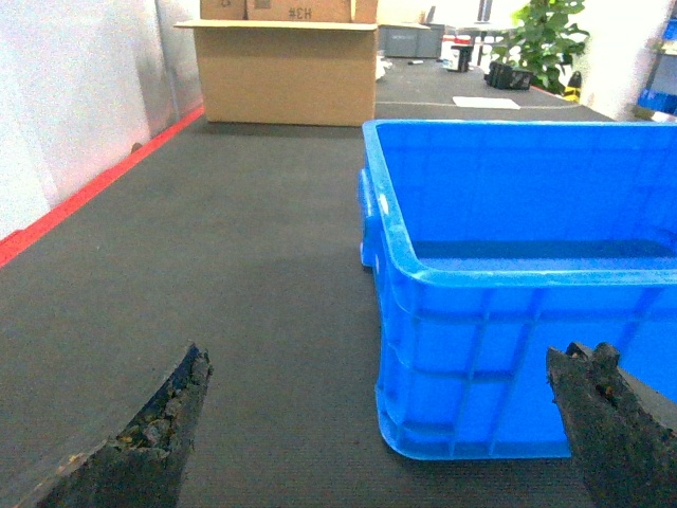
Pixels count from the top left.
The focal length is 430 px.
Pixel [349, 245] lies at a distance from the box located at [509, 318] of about 38.1 cm.
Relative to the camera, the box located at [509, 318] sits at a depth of 25.2 cm.
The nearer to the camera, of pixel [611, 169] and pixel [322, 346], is pixel [322, 346].
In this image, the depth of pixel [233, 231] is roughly 65.2 cm.
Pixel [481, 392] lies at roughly 28.6 cm from the camera.
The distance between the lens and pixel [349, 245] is 61.6 cm.
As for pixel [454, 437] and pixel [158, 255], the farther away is pixel [158, 255].
